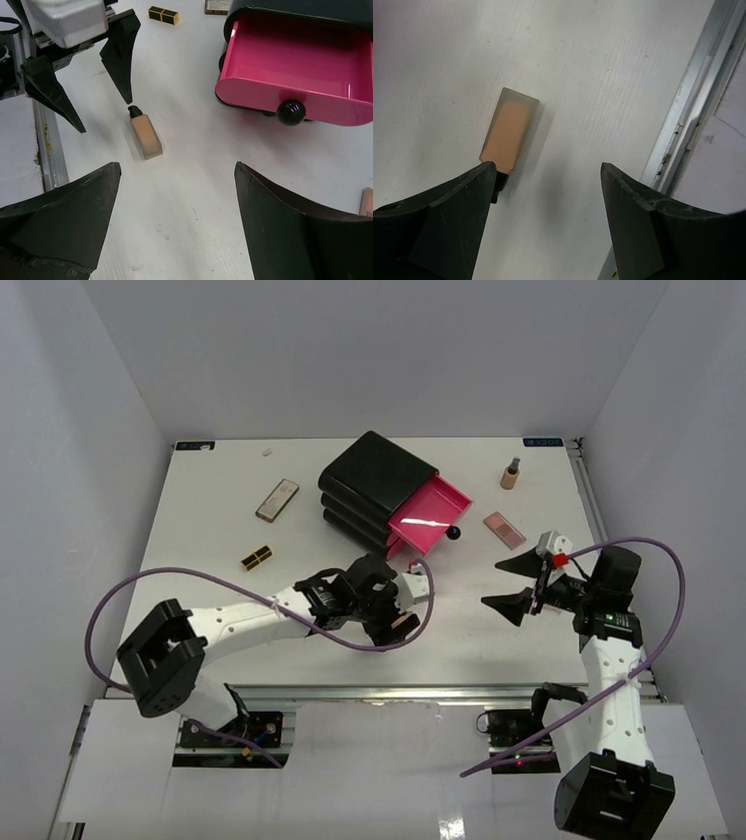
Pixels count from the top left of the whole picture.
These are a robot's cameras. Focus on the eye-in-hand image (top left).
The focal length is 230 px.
distance the bottle at (146, 136) to the black knob at (291, 111): 212 mm
the black knob at (291, 111) width estimate: 29 mm
